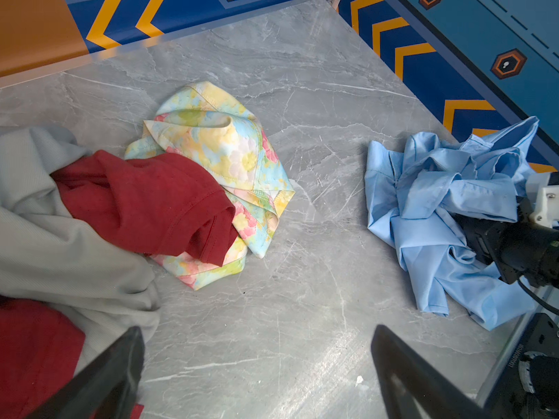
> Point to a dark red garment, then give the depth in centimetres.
column 150, row 203, 19.9 cm
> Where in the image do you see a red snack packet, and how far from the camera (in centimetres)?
The camera can't see the red snack packet from here.
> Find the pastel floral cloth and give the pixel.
column 221, row 138
